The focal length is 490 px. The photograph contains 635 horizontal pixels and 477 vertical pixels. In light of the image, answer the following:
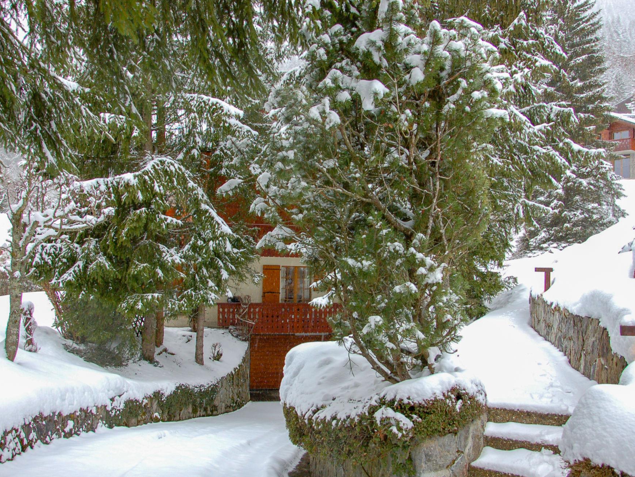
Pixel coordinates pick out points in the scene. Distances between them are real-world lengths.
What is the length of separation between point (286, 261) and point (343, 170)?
11.4 meters

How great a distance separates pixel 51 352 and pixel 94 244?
212 cm

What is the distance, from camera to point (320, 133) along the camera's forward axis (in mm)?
4721

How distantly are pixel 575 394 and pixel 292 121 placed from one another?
4049 millimetres

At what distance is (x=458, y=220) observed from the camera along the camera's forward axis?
470cm

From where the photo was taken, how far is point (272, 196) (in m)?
5.00

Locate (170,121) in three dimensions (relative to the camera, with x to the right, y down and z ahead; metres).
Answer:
(-3.38, -2.67, 11.40)

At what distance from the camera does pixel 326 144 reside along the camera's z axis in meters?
4.79

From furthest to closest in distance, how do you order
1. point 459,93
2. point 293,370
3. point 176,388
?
point 176,388
point 293,370
point 459,93

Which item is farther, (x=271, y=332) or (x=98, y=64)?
(x=271, y=332)

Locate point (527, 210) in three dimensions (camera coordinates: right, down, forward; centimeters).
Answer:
(417, -55, 966)

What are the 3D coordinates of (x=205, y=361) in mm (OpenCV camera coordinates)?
(-2865, 3152, 12584)

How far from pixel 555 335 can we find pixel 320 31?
5405 millimetres

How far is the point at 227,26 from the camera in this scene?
3744 millimetres

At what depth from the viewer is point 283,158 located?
468 centimetres

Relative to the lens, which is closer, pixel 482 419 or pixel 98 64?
pixel 98 64

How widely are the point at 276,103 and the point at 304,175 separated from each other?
76cm

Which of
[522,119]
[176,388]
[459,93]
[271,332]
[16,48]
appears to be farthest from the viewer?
[271,332]

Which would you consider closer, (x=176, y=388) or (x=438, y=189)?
(x=438, y=189)

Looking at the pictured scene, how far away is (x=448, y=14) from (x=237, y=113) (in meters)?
5.05

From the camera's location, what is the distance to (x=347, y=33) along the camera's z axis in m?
4.96

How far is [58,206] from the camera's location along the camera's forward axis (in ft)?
27.6

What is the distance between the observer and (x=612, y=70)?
4000 centimetres
